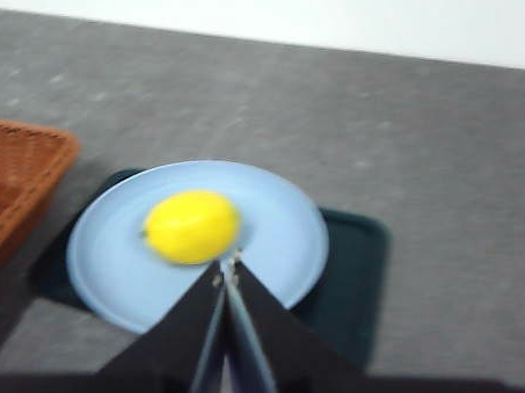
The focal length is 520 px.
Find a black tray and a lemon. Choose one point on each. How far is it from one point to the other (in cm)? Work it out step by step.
Black tray: at (338, 308), depth ~ 38.4 cm
Lemon: at (191, 226), depth ~ 38.3 cm
Gap in the image plane ~ 12.4 cm
Depth gap = 38.4 - 38.3 = 0.1 cm
Total distance = sqrt(gap in the image plane**2 + depth gap**2) = sqrt(12.4**2 + 0.1**2) = 12.4 cm
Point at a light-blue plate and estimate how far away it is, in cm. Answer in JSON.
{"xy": [119, 278], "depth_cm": 40.2}
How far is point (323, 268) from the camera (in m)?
0.416
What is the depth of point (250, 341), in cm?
9.2
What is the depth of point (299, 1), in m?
0.737
